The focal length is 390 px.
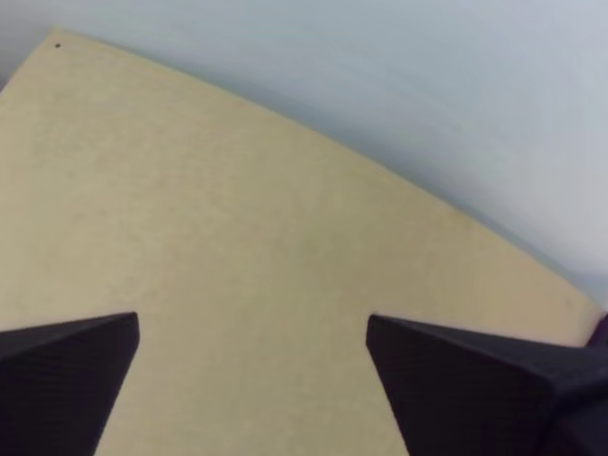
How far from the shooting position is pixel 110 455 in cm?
26.0

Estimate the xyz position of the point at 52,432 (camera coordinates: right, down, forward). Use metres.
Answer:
(-0.046, 0.040, 0.055)

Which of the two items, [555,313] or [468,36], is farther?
[555,313]

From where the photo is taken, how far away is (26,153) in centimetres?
31.3

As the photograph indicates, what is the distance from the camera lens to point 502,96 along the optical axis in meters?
0.38

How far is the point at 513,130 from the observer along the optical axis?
413 mm

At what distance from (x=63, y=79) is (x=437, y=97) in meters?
0.42

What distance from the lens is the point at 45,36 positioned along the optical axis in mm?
381

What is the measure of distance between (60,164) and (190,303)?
0.19 m

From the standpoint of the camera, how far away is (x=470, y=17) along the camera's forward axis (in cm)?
30.6

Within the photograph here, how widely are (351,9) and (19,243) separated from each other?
38.4 centimetres

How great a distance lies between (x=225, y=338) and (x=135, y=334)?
0.25m

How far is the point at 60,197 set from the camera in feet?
1.04

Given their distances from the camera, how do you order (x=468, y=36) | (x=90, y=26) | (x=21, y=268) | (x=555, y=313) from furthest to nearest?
1. (x=555, y=313)
2. (x=90, y=26)
3. (x=468, y=36)
4. (x=21, y=268)

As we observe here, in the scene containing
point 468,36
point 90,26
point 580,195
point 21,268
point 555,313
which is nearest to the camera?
point 21,268

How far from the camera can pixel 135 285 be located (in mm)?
321

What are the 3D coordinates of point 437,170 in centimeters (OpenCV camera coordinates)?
(18.4, -7.7, 50.6)

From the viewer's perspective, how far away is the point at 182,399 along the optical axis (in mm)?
304

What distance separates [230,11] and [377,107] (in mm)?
198

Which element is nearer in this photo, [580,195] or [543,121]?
[543,121]

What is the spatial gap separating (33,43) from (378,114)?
18.52 inches

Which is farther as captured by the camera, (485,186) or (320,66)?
(485,186)

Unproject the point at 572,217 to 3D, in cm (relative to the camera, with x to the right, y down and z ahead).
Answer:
(44.1, -1.5, 52.2)
